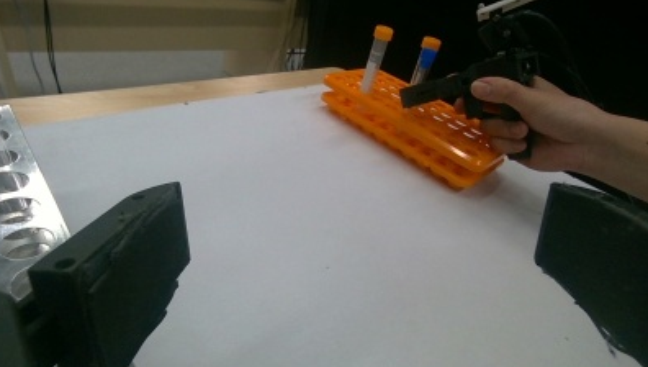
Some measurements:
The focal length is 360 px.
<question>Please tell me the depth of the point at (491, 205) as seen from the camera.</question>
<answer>15.9 in, roughly.</answer>
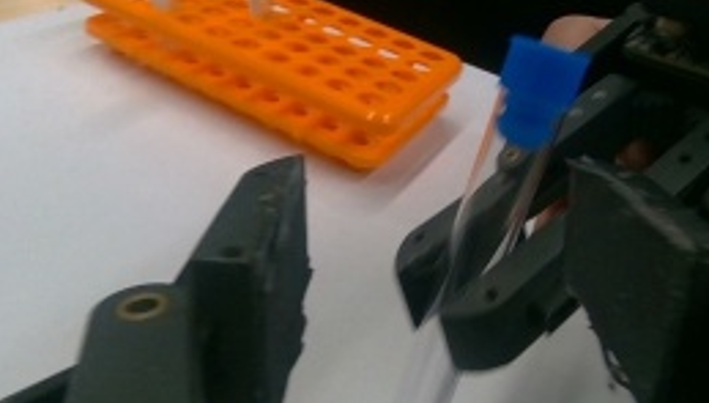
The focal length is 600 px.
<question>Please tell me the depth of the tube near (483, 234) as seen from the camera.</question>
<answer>5.2 in, roughly.</answer>
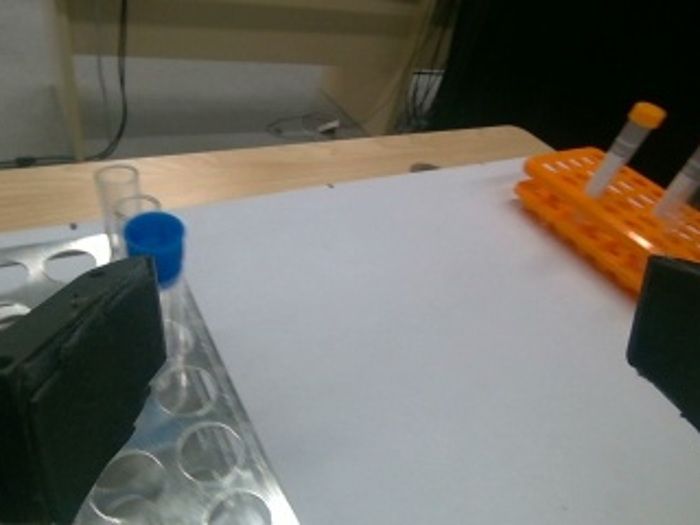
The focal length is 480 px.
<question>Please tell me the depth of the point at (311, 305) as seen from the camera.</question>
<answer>11.8 in, roughly.</answer>
